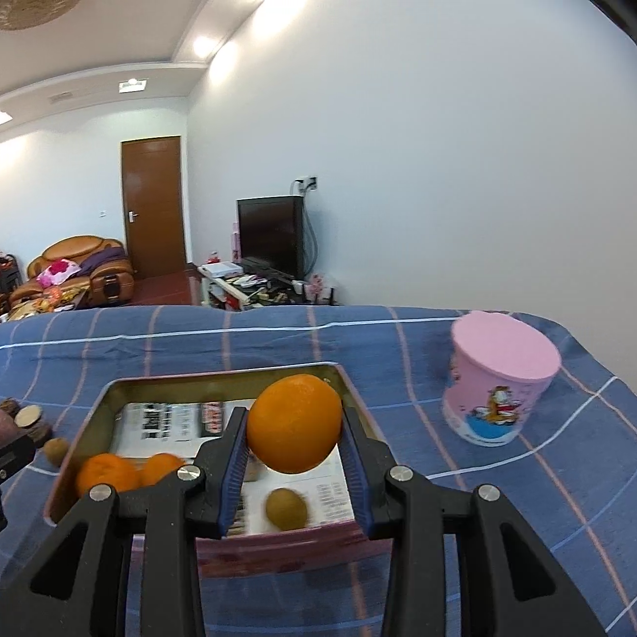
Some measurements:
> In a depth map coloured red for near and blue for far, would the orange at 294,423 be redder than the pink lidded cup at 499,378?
yes
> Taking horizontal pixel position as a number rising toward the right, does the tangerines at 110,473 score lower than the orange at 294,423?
yes
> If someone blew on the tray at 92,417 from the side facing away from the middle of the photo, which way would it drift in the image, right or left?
right
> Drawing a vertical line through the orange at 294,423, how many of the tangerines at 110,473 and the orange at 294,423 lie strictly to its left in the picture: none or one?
one
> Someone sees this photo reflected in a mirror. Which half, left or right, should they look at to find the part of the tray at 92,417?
right
